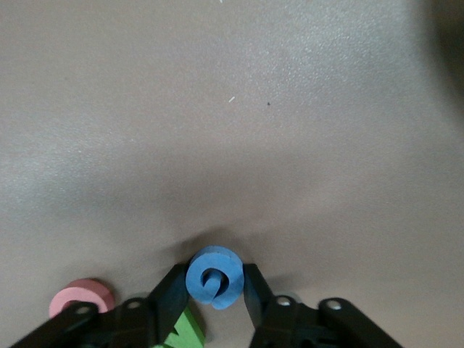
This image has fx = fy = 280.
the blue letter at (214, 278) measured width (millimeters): 30
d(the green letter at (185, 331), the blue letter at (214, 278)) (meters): 0.037
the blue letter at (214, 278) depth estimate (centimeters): 14.5
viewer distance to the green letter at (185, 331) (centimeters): 15.2
